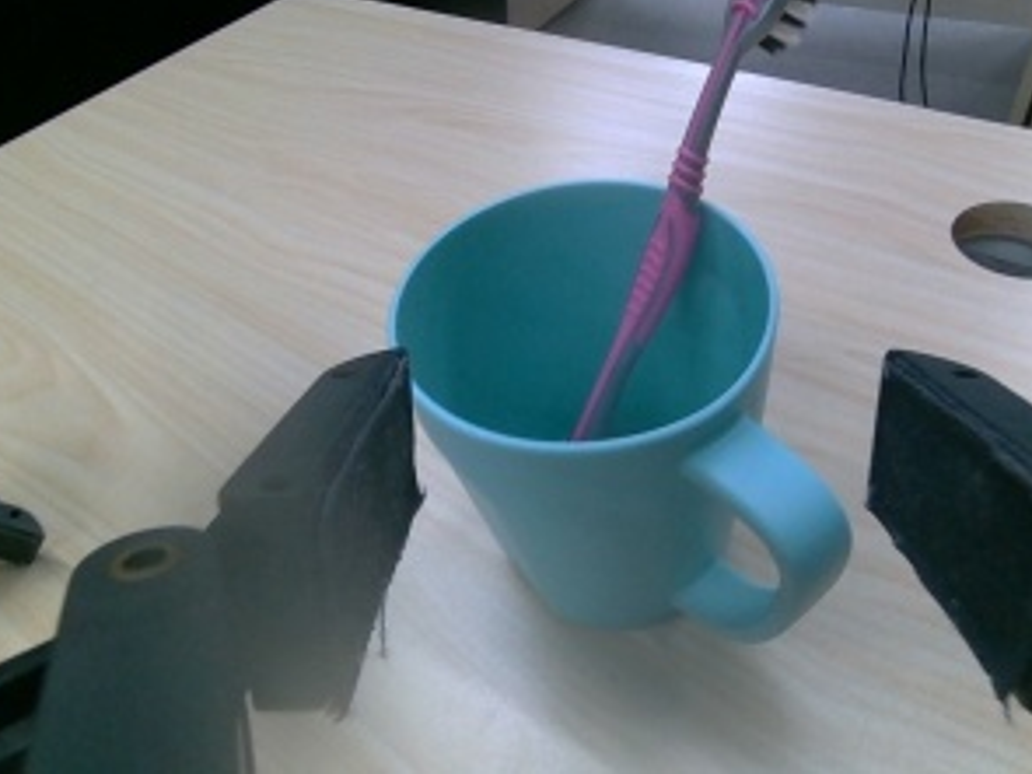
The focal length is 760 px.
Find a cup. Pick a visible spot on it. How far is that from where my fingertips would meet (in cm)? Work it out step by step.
Where the fingertips would meet: at (636, 397), depth ≈ 11.2 cm
Cup: at (610, 509), depth ≈ 15.9 cm
Forward = object depth - fingertip depth = 15.9 - 11.2 = 4.7 cm
Right of the fingertips ≈ -0.2 cm
Down from the fingertips ≈ 2.6 cm
Distance = √(forward² + right² + down²) = √(4.7² + (-0.2)² + 2.6²) = 5.4 cm
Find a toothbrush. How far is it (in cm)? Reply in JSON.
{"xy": [764, 19], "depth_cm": 17.2}
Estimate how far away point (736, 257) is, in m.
0.184
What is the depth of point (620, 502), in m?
0.157
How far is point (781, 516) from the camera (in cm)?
14.1
